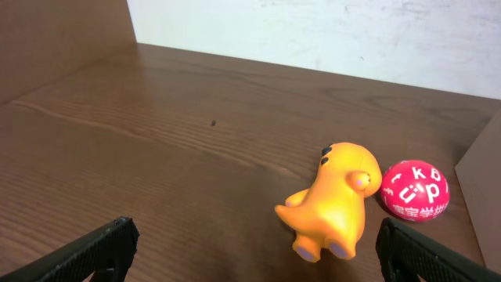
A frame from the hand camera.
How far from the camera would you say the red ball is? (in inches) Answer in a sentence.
Along the camera's viewing axis, the red ball is 9.7 inches out.
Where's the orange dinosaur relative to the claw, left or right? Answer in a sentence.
The side of the gripper that the orange dinosaur is on is the right.
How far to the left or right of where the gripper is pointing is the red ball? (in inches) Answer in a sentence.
In the left-right direction, the red ball is displaced from the claw by 6.2 inches right.
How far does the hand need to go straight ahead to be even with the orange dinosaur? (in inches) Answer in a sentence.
The forward offset of the orange dinosaur from the gripper's fingertips along the tool axis is 3.6 inches.
